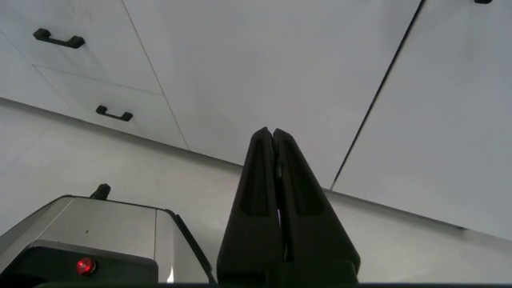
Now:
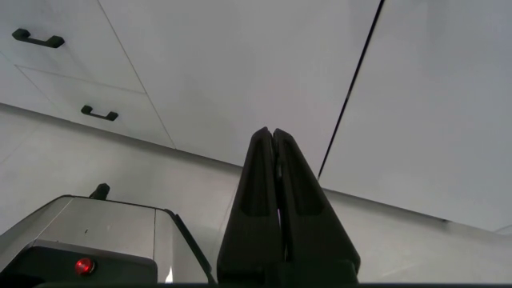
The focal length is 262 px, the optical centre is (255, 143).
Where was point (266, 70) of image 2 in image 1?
[290, 73]
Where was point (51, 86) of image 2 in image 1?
[67, 86]
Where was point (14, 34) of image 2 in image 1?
[34, 34]
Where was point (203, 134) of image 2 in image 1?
[219, 136]
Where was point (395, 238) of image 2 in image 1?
[410, 245]
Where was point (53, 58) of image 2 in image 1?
[71, 58]
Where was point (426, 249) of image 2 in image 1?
[442, 256]
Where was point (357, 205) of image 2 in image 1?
[370, 210]
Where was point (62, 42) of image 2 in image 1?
[83, 42]
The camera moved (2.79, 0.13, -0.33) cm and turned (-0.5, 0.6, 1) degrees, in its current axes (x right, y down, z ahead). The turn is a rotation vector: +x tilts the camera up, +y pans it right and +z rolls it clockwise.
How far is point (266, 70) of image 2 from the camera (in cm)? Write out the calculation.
Match in image 1: (290, 73)
Lens distortion: small
Without the rotation = (290, 73) rotated by (0.5, -0.6, -1) degrees = (286, 70)
Disparity in x = 286 - 266 = 20 px
Pixels from centre = 286 - 255 = 31 px
Depth = (focal length * move right - pixels from centre * move ahead) / disparity = (262 * 2.79 - 31 * (-0.33)) / 20 = (730.98 - (-10.23)) / 20 = 741.21 / 20 = 37.1 cm
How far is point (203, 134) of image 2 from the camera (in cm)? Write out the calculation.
Match in image 1: (219, 136)
Lens distortion: small
Without the rotation = (219, 136) rotated by (0.5, -0.6, -1) degrees = (216, 134)
Disparity in x = 216 - 203 = 13 px
Pixels from centre = 216 - 255 = -39 px
Depth = (focal length * move right - pixels from centre * move ahead) / disparity = (262 * 2.79 - (-39) * (-0.33)) / 13 = (730.98 - 12.87) / 13 = 718.11 / 13 = 55.2 cm
